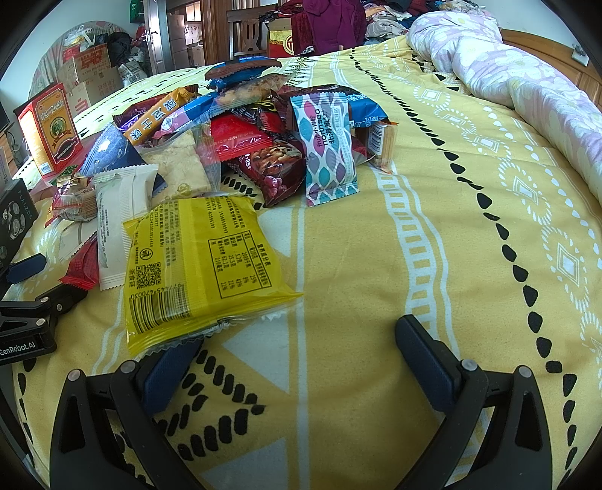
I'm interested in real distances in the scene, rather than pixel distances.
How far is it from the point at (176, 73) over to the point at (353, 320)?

~117.7 centimeters

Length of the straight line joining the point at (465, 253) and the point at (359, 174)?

~9.9 centimeters

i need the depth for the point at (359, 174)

~17.2 centimeters

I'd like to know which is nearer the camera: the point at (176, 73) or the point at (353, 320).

the point at (353, 320)

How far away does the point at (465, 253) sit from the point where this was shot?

~11.9 centimeters

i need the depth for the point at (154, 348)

~7.4 centimeters

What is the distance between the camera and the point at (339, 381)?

~8.1 centimeters

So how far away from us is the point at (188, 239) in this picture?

~10.1 centimeters

